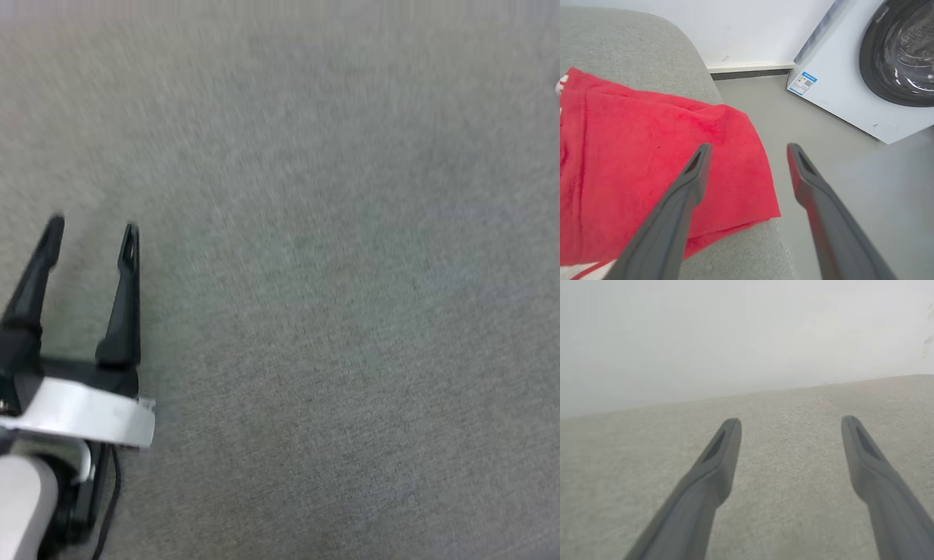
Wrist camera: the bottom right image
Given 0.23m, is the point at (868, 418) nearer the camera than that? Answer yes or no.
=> No.
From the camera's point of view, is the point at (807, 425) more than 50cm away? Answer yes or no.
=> No.
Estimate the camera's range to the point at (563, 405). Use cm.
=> About 44.9cm.
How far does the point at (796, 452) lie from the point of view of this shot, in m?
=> About 0.245m.
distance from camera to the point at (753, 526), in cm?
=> About 18.2cm.
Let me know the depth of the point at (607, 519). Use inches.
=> About 7.5in.
